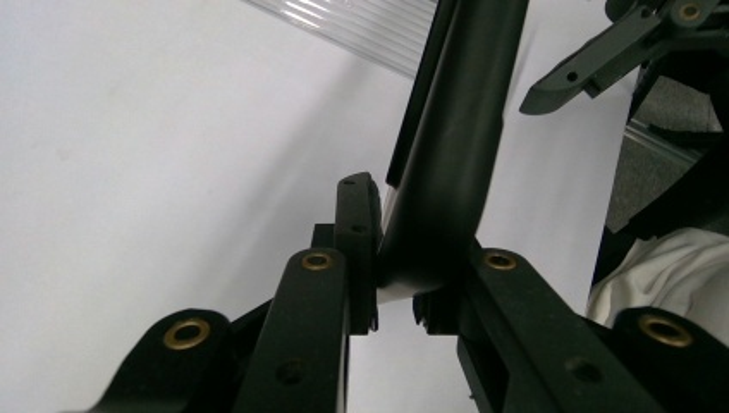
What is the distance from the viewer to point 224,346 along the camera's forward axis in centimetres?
6.0

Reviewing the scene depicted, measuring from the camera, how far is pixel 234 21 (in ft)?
0.992

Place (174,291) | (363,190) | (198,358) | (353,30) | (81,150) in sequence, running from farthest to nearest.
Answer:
1. (353,30)
2. (81,150)
3. (174,291)
4. (363,190)
5. (198,358)

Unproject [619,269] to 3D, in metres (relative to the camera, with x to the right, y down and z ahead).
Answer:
(0.231, 0.057, 0.336)

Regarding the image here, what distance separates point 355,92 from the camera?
0.294m

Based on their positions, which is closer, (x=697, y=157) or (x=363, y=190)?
(x=363, y=190)

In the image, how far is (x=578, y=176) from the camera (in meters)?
0.297

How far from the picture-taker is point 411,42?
1.049ft

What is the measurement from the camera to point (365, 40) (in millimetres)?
313

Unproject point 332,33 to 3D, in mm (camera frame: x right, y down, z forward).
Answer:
(-27, -145, 311)

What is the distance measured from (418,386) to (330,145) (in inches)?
6.70

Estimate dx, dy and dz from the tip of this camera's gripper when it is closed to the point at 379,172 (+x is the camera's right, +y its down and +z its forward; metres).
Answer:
(0.001, -0.032, 0.157)

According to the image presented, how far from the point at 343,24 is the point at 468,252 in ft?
0.968

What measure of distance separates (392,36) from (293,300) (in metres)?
0.302

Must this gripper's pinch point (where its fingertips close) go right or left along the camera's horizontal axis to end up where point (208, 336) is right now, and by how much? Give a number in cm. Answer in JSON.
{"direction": "left", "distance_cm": 3.5}

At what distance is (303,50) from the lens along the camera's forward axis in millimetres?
302

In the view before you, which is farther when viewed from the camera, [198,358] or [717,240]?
[717,240]

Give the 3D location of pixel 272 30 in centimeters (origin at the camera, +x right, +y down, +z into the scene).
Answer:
(-7.6, -14.5, 30.5)

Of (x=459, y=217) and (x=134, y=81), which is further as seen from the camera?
(x=134, y=81)

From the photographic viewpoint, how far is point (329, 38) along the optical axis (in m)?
0.309

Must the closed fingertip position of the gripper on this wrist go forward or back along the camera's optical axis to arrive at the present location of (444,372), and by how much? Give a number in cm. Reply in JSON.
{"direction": "forward", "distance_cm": 11.3}

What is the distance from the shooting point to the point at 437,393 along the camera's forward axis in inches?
8.73

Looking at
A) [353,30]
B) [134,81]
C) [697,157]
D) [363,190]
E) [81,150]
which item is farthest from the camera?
[697,157]

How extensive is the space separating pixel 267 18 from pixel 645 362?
0.334 m

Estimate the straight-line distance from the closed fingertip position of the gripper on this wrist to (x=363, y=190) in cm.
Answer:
1.6

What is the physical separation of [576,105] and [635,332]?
319 mm

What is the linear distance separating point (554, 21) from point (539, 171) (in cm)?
17.3
